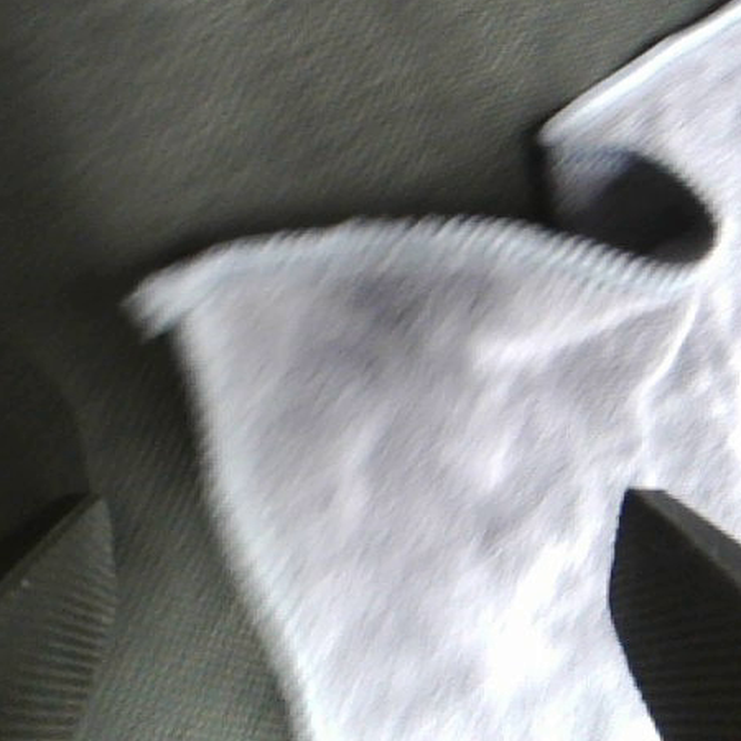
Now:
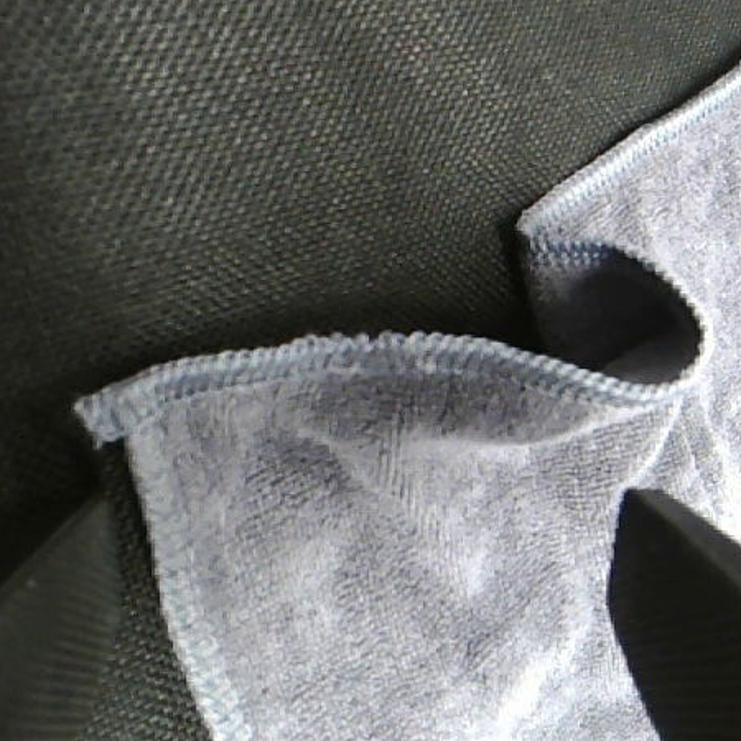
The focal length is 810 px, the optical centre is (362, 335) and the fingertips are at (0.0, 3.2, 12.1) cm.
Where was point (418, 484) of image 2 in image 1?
[447, 378]
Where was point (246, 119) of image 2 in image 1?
[280, 25]
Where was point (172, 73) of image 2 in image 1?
out of view
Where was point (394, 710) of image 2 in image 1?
[415, 588]
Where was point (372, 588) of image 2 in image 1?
[400, 475]
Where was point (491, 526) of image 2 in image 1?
[513, 423]
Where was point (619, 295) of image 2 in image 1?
[640, 199]
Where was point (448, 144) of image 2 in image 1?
[476, 50]
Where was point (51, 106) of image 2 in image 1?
[100, 12]
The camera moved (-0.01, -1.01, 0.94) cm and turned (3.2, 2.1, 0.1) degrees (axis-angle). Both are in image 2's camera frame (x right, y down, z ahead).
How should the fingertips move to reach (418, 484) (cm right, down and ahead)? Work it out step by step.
Same point in image 1: (447, 378)
Lens distortion: small
Without the rotation = (447, 378) rotated by (-3.2, -2.1, -0.1) degrees = (418, 423)
Shift in y = 423 − 484 = -61 px
Pixels from centre = 423 − 335 = 88 px
Depth = (focal length × move down − pixels from centre × move ahead) ÷ shift = (810 × (-1.01) − 88 × 0.94) ÷ (-61) = (-818.1 − 82.72) ÷ (-61) = -900.82 ÷ (-61) = 14.8 cm
Right of the camera = (x − centre x) × depth ÷ focal length = (418 − 362) × 14.8 ÷ 810 = 1.0 cm
Down from the camera = (y − centre y) × depth ÷ focal length = (484 − 335) × 14.8 ÷ 810 = 2.7 cm
Offset = (right, down, depth) − fingertips = (1.0, 2.7, 14.8) − (0.0, 3.2, 12.1) = (1.0, -0.5, 2.7) cm
Would closing now pinch that exact spot? no
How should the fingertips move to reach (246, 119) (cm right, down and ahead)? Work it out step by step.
Same point in image 1: (280, 25)
Lens distortion: small
Without the rotation = (280, 25) rotated by (-3.2, -2.1, -0.1) degrees = (251, 75)
Shift in y = 75 − 119 = -44 px
Pixels from centre = 75 − 335 = -260 px
Depth = (focal length × move down − pixels from centre × move ahead) ÷ shift = (810 × (-1.01) − (-260) × 0.94) ÷ (-44) = (-818.1 − (-244.4)) ÷ (-44) = -573.7 ÷ (-44) = 13.0 cm
Right of the camera = (x − centre x) × depth ÷ focal length = (246 − 362) × 13.0 ÷ 810 = -1.9 cm
Down from the camera = (y − centre y) × depth ÷ focal length = (119 − 335) × 13.0 ÷ 810 = -3.5 cm
Offset = (right, down, depth) − fingertips = (-1.9, -3.5, 13.0) − (0.0, 3.2, 12.1) = (-1.9, -6.7, 0.9) cm
Would closing now pinch that exact spot? no
